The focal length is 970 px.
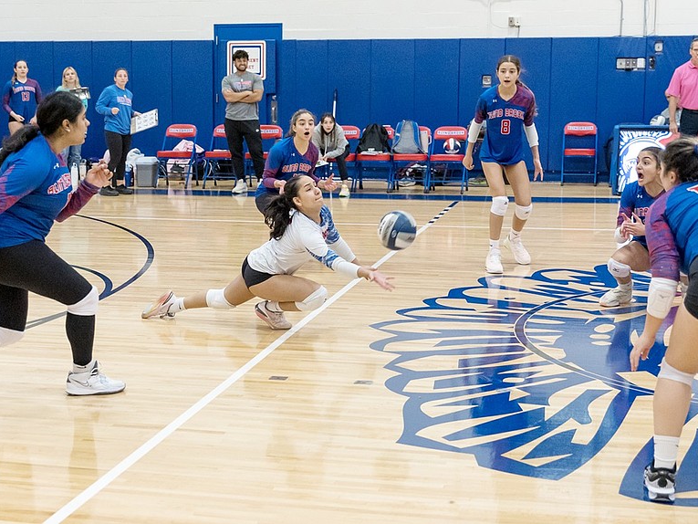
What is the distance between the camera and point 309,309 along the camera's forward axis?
19.3 feet

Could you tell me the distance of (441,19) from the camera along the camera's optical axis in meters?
17.0

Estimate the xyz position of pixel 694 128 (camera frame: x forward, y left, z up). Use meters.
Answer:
(11.05, -4.00, 1.55)

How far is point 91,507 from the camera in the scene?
3.30 metres

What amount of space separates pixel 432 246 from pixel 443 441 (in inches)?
211

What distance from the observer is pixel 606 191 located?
1516cm

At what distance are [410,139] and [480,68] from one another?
1995 millimetres

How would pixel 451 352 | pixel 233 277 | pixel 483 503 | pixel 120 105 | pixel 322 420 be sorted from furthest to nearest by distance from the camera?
pixel 120 105
pixel 233 277
pixel 451 352
pixel 322 420
pixel 483 503

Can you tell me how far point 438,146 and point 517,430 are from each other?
1292 cm

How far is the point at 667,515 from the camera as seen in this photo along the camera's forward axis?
3.18m

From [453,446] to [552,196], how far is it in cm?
1079

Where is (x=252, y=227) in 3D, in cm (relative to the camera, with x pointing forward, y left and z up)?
(1071, 107, 38)

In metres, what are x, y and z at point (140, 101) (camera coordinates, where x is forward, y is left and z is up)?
(17.78, 3.79, 2.92)

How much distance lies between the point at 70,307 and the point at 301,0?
45.7 feet

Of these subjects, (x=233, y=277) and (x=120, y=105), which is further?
(x=120, y=105)

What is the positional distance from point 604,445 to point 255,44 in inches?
564

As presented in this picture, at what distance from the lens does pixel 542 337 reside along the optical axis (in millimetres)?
5667

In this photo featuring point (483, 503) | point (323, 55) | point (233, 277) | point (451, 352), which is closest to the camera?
point (483, 503)

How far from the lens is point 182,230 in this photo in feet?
34.2

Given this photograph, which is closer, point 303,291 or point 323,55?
point 303,291

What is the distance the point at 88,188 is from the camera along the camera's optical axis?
4.53 meters

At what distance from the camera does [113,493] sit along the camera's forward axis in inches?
135

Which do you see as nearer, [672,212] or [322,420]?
[672,212]
